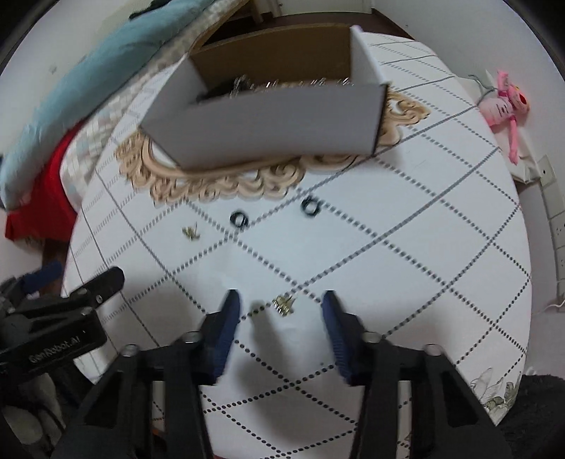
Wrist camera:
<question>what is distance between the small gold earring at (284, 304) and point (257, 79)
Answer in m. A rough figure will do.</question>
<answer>Approx. 0.23 m</answer>
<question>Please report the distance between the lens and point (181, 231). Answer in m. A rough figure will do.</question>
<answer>Approx. 0.17 m</answer>
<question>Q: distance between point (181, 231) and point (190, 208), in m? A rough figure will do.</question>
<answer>Approx. 0.02 m</answer>
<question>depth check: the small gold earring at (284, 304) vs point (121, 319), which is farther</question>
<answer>Point (121, 319)</answer>
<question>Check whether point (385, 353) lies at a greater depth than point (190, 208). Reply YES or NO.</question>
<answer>NO</answer>
